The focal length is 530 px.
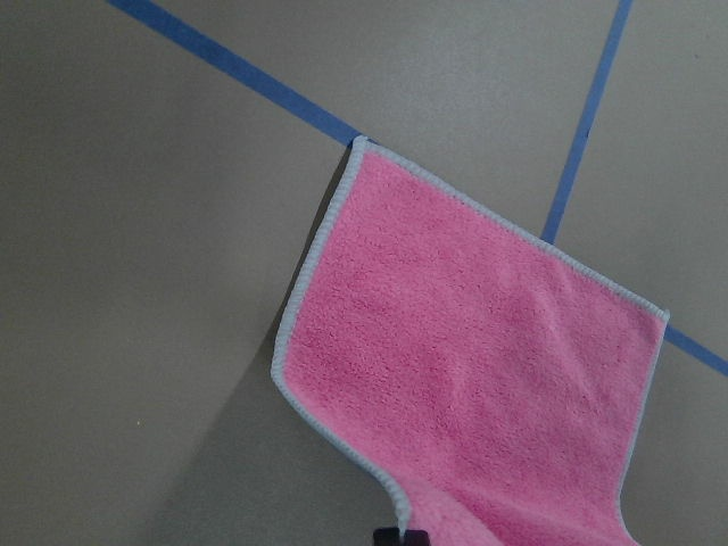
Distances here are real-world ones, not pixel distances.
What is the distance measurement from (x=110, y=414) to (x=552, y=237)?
0.251m

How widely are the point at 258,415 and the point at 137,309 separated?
7.2 cm

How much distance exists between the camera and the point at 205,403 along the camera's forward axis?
0.234 meters

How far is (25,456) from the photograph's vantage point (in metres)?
0.207

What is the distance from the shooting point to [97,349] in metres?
0.217

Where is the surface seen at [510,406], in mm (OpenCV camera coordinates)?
(83, 74, 299)

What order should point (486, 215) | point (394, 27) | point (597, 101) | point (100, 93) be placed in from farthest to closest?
point (597, 101) → point (486, 215) → point (394, 27) → point (100, 93)

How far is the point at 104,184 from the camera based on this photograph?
8.53 inches

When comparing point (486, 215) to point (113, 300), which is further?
point (486, 215)

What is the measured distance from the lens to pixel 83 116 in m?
0.213

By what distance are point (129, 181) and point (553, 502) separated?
29.1 centimetres

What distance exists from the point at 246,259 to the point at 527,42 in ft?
0.679

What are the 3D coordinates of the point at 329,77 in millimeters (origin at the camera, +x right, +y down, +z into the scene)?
(-17, -96, 257)

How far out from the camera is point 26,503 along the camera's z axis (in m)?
0.207

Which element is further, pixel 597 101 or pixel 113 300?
pixel 597 101

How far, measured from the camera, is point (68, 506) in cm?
21.3

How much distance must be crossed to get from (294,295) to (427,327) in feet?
0.240

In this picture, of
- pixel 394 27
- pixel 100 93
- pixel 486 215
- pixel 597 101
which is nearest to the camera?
pixel 100 93

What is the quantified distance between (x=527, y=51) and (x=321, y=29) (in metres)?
0.127

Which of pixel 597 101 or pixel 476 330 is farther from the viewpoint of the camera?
pixel 597 101

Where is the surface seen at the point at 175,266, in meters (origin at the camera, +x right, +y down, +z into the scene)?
(-0.082, -0.004, 0.229)

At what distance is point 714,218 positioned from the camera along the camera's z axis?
1.237 ft

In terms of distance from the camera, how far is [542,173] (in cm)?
31.2
